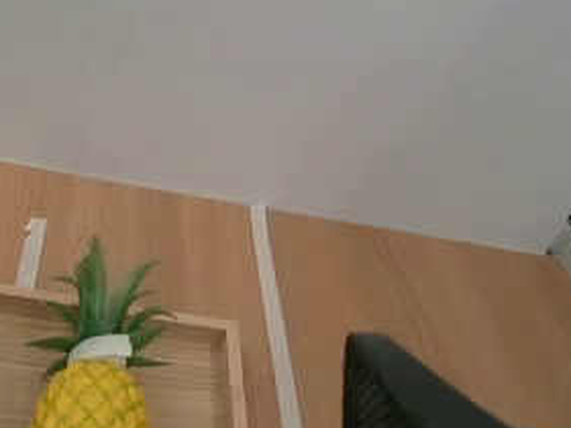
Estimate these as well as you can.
- What's the 3D distance the spot at pixel [488, 371] to the spot at pixel [217, 263]?
- about 7.8 inches
- i need the depth for the spot at pixel [516, 247]
- about 27.3 inches
- Would the spot at pixel [300, 176] be more than 18 inches from the camera in this shot?
- yes
- How far off is the spot at pixel [19, 261] from the spot at pixel [512, 21]?
- about 14.8 inches
- Range to the spot at pixel [488, 371]?
- about 22.1 inches
- does the spot at pixel [31, 353] sit closer to the lens than the spot at pixel [512, 21] does
- yes
- Tell me the distance between the camera and the spot at pixel [19, 261].
- about 19.8 inches
